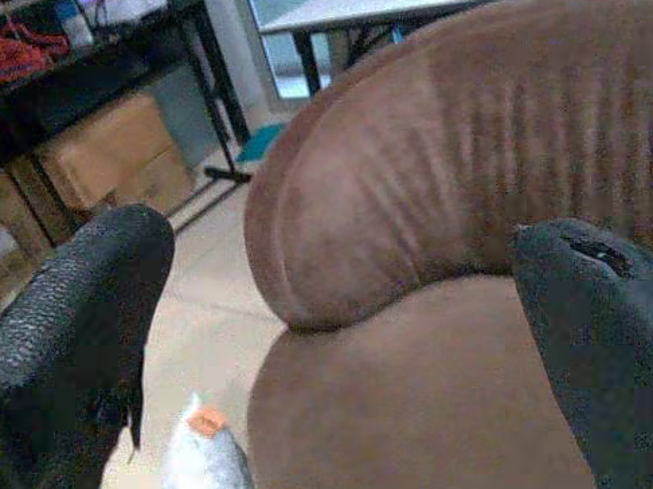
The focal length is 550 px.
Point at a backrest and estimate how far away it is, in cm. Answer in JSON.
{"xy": [563, 101], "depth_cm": 68.8}
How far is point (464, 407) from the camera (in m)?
0.604
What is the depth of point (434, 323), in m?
0.750
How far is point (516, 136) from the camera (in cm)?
72.1
